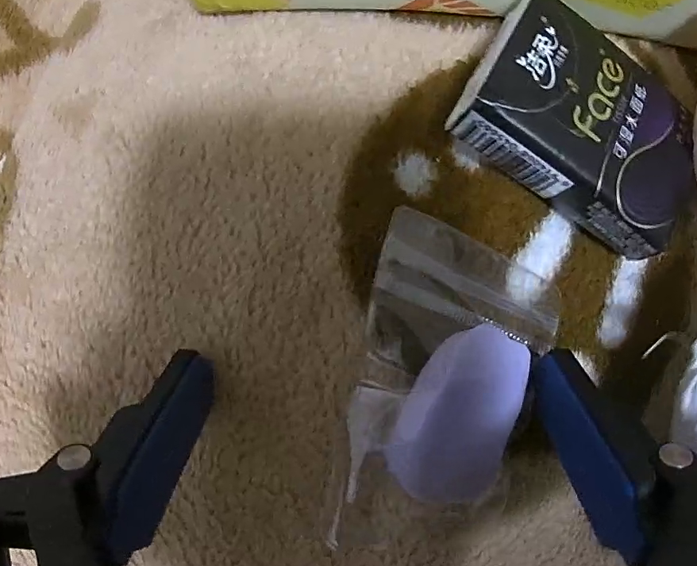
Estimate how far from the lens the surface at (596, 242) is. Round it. The surface at (596, 242) appears at a camera distance of 0.12 m.
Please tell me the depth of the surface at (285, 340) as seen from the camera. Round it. The camera is separated from the surface at (285, 340) by 0.12 m.
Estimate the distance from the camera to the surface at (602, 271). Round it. The distance from the camera to the surface at (602, 271) comes out to 0.12 m.
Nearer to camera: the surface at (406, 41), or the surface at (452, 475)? In this photo, of the surface at (406, 41) and the surface at (452, 475), the one closer to the camera is the surface at (452, 475).
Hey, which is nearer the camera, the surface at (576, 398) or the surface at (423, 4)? Out of the surface at (576, 398) and the surface at (423, 4), closest to the camera is the surface at (576, 398).
